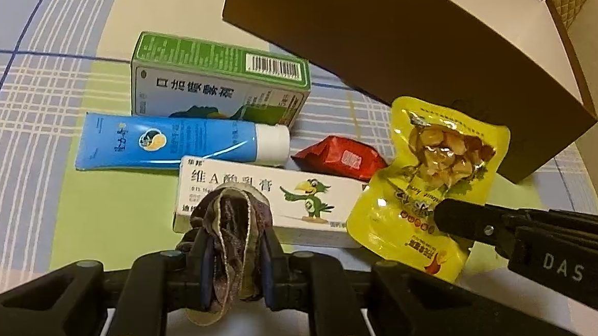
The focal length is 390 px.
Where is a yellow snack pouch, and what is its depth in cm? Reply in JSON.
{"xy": [448, 154], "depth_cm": 19.3}
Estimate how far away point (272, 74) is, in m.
0.243
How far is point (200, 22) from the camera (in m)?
0.335
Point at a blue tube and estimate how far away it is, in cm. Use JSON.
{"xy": [113, 141], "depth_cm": 25.0}
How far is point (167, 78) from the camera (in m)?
0.235
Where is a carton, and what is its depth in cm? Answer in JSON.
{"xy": [433, 18], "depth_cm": 24.8}
